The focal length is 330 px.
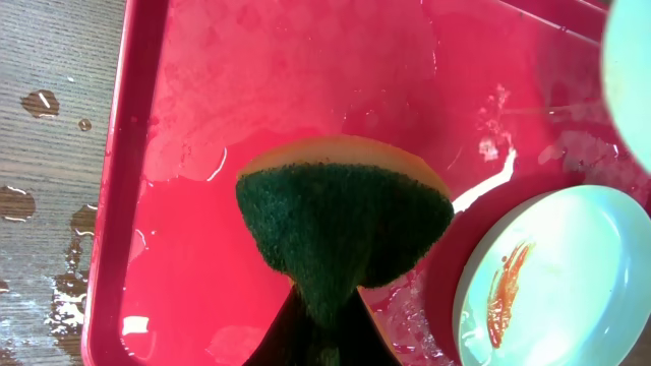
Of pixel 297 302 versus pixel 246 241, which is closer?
pixel 297 302

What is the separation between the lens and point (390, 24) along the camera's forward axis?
0.637 feet

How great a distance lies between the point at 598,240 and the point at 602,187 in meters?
0.056

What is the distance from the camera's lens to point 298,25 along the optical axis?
7.18 inches

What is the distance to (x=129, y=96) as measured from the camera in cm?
16.0

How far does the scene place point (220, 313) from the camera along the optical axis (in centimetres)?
20.3

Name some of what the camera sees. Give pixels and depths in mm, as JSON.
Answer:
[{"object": "large red plastic tray", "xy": [194, 92], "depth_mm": 176}, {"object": "green-yellow sponge", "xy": [341, 220], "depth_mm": 76}]

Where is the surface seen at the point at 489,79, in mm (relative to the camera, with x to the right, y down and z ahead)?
(108, -69, 216)

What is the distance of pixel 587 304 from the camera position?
279 mm

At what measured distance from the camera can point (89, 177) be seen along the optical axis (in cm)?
17.4

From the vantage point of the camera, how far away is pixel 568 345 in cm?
28.3

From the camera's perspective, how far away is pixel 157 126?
17.5 cm

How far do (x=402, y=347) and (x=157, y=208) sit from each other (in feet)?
0.632

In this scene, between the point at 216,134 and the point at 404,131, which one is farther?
the point at 404,131

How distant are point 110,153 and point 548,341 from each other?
34.9 cm

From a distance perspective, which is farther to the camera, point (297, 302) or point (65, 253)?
point (65, 253)

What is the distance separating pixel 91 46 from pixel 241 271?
0.144 m

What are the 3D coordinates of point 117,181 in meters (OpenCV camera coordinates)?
(-0.105, -0.001, 0.165)
